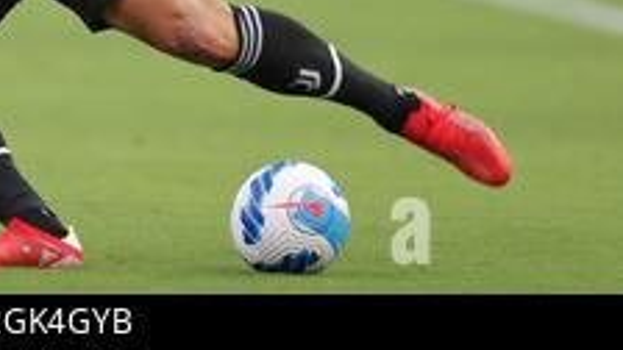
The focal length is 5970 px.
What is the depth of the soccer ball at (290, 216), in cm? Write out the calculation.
Endpoints: (229, 216), (350, 216)
Physical size ≈ 32.4 cm
Size in pixels = 350 − 229 = 121 px
Distance = focal length × physical size / size in pixels = 5970 × 32.4 / 121 = 1598.6 cm
